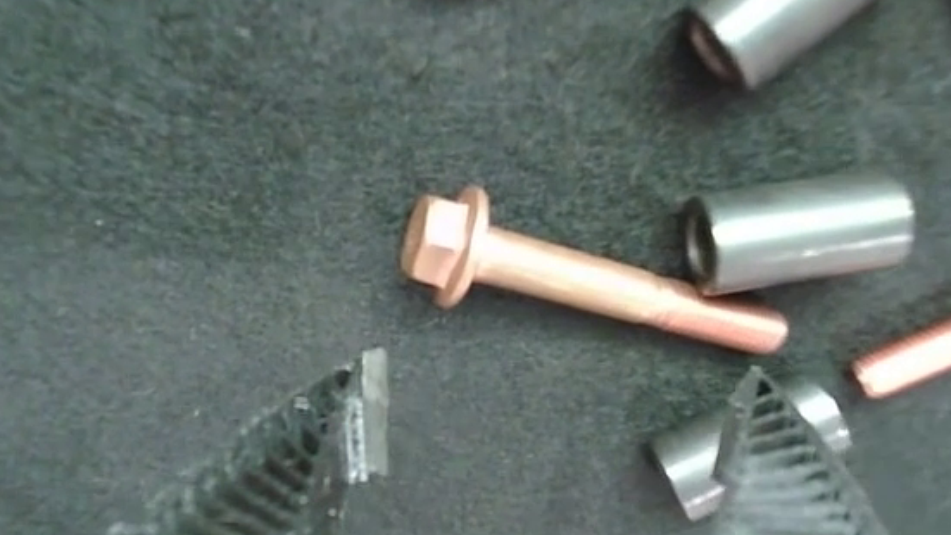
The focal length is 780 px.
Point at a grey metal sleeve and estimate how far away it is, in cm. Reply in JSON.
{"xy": [836, 225], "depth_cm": 12.6}
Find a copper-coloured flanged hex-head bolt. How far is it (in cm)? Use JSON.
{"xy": [453, 251], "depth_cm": 12.5}
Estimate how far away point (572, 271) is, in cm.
13.2
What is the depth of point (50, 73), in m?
0.125
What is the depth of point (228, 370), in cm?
14.4
